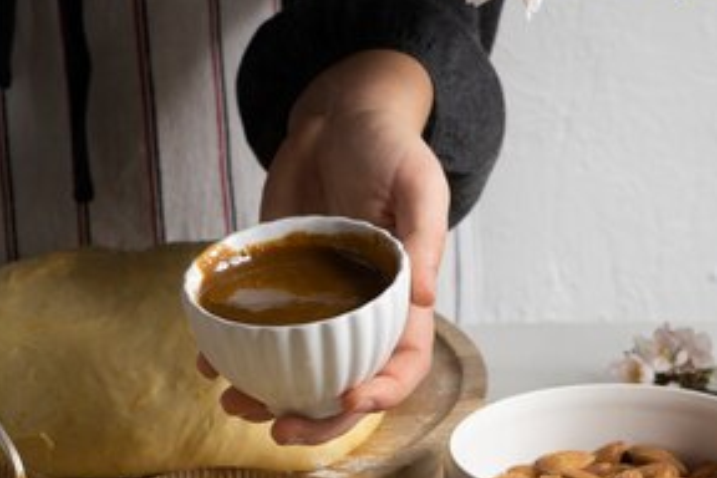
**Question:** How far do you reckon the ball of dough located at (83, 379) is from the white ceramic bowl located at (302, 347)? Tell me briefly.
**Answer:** Looks like 0.20 m.

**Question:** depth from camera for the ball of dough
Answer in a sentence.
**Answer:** Its depth is about 1.47 m.

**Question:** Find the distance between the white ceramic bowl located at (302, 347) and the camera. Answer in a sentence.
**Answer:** It's roughly 1.29 m from the lens.

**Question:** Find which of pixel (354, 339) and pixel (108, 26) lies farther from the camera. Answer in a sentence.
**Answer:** That's pixel (108, 26).

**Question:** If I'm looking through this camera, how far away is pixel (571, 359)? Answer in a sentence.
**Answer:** The depth is 1.61 m.

